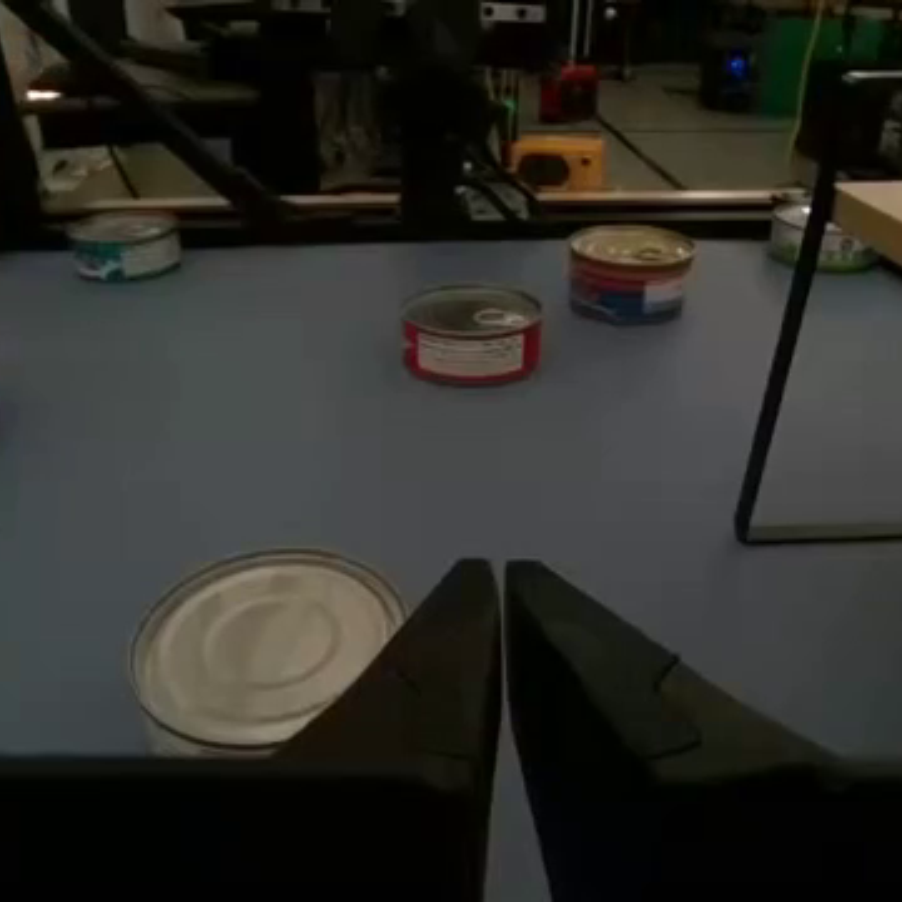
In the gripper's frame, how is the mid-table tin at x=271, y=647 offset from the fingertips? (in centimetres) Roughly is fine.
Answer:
Shift 6 centimeters left, 8 centimeters down and 11 centimeters forward.
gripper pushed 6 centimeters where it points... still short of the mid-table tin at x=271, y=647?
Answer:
Yes.
